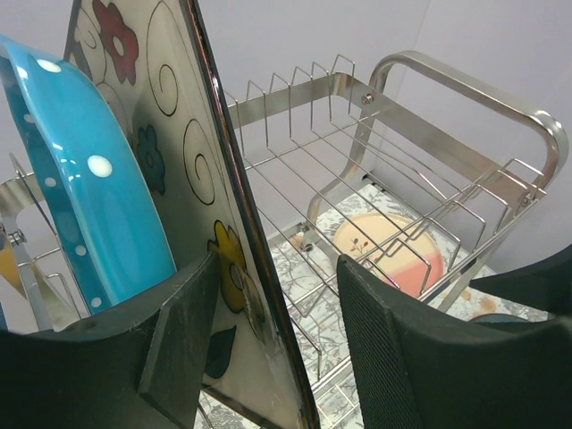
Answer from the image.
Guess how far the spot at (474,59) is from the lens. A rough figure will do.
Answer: 58 cm
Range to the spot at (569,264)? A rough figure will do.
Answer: 33 cm
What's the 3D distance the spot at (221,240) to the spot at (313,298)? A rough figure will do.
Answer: 52 cm
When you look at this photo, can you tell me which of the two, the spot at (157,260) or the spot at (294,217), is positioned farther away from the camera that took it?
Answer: the spot at (294,217)
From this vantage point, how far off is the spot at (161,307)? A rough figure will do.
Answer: 9 cm
